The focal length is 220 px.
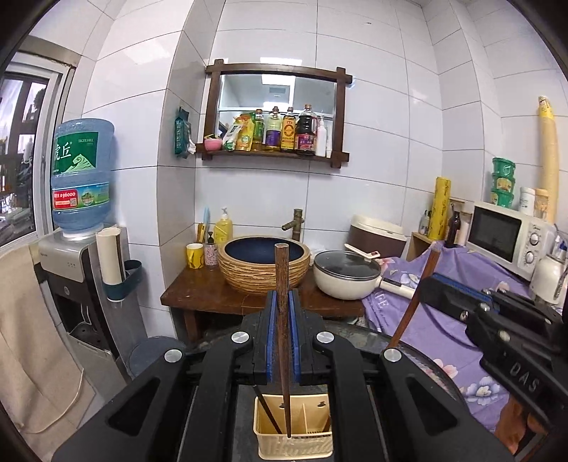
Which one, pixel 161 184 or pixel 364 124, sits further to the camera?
pixel 364 124

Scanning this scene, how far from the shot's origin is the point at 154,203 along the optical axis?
687 millimetres

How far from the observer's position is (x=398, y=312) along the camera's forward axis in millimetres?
737

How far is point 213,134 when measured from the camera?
0.950 m

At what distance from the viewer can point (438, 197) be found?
97.3 centimetres

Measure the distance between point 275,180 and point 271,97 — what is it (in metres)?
0.451

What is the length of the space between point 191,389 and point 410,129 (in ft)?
4.689

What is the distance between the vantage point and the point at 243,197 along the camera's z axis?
1.099 m

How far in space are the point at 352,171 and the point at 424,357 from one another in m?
0.938

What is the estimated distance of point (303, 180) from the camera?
1.089 meters

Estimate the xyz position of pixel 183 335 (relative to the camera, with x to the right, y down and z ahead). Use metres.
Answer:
(-0.483, 0.463, 0.898)

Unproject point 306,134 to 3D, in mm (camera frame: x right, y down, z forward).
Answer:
(104, -475, 909)

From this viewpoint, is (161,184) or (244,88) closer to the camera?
(161,184)

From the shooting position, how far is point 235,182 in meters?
1.076

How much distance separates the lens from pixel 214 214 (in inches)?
43.83

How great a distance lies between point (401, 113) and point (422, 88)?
1.009 feet

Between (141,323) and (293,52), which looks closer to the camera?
(141,323)

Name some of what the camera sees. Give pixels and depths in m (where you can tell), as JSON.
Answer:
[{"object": "dark wood-framed mirror shelf", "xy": [272, 154]}, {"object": "water dispenser", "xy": [82, 269]}, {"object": "round basin", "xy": [262, 265], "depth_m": 0.747}, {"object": "brown wooden washstand", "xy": [212, 295], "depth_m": 0.790}]
